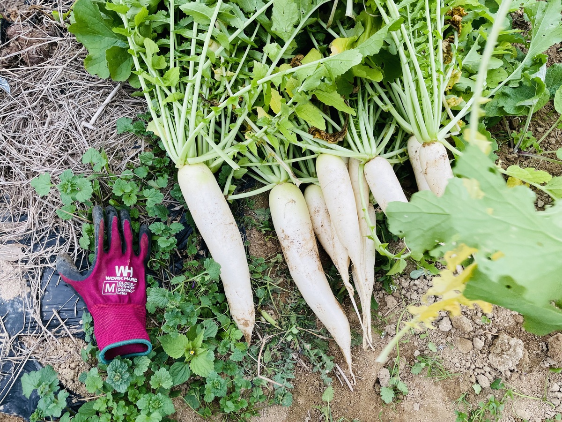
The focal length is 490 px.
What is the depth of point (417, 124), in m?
0.79
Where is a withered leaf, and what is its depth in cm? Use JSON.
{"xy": [330, 136], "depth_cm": 80.7}
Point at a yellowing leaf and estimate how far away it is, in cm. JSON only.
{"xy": [448, 290], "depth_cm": 49.2}
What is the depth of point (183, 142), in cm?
77.6
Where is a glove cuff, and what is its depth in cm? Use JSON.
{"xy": [121, 331], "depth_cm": 76.7}
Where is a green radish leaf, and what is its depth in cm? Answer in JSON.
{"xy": [334, 101], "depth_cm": 73.7}
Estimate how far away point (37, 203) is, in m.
0.82
